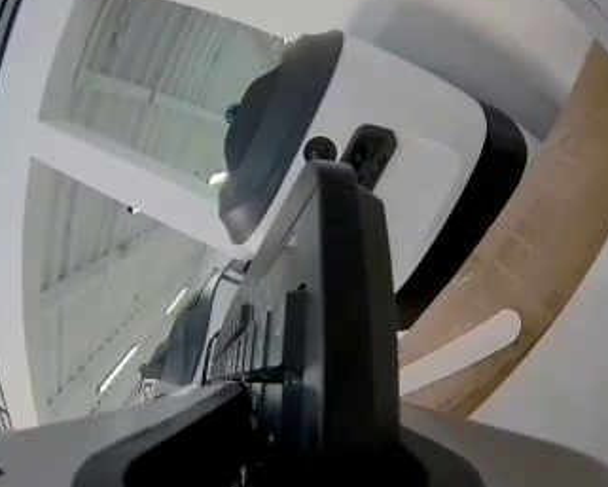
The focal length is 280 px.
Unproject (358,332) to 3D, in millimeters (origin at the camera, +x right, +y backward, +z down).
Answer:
(14, -71, 23)

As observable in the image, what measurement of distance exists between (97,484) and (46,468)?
1.5 centimetres

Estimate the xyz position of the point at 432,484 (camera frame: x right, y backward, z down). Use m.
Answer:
(0.030, -0.051, 0.054)

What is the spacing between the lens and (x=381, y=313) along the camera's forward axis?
7.4cm

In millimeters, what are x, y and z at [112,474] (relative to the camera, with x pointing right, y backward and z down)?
(-43, -47, 54)

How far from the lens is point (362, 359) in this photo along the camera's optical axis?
0.224ft

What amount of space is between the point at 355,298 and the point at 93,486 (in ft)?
0.254

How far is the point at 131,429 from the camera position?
6.5 cm

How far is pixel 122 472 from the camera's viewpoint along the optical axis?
0.048m

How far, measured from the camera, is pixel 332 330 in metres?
0.071

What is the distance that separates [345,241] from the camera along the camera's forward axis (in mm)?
79

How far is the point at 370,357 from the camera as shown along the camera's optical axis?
69 millimetres

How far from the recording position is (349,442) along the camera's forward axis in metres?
0.060

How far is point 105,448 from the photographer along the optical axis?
54mm
